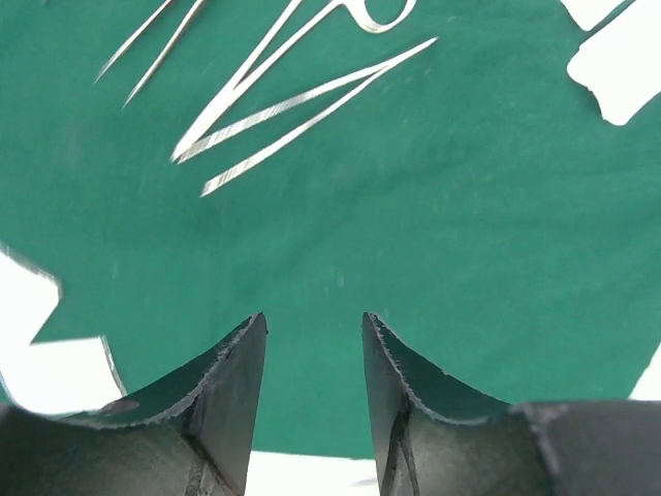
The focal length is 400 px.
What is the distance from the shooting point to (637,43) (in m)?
0.20

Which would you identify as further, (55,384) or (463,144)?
(55,384)

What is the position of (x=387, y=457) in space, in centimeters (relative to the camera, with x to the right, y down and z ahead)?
(1.1, 4.4, 8.6)

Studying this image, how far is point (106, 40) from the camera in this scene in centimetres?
18.6

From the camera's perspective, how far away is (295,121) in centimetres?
20.6

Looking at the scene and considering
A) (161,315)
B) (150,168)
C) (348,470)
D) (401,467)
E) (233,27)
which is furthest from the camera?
(348,470)

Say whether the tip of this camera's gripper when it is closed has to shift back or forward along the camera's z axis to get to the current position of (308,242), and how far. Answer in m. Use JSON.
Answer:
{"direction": "forward", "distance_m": 0.085}

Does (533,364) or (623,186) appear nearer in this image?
(623,186)

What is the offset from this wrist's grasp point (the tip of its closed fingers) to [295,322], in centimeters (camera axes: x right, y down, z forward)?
(-1.8, 2.1, 10.7)

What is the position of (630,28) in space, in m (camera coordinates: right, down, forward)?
(0.143, -0.108, 0.194)

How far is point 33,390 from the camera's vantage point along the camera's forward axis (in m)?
0.27

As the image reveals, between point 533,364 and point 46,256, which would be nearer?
point 46,256

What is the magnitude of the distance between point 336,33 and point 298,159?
0.206 ft

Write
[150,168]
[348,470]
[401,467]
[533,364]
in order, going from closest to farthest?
[401,467]
[150,168]
[533,364]
[348,470]

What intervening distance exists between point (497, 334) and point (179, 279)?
206mm

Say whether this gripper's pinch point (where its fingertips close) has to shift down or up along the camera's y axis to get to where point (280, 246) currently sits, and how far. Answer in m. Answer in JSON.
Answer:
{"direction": "up", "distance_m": 0.027}

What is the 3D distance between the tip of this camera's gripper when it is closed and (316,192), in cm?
9.2

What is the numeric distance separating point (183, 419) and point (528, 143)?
0.710ft

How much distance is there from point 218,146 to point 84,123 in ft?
0.22

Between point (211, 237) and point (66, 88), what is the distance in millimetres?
100

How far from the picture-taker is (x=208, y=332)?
10.01 inches

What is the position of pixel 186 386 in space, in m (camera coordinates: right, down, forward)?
(-0.031, 0.028, 0.083)

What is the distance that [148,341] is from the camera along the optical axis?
0.26 m

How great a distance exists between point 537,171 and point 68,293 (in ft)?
0.92

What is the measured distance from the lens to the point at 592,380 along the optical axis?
0.29 metres

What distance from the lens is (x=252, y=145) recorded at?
0.686 ft

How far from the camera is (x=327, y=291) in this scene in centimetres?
24.8
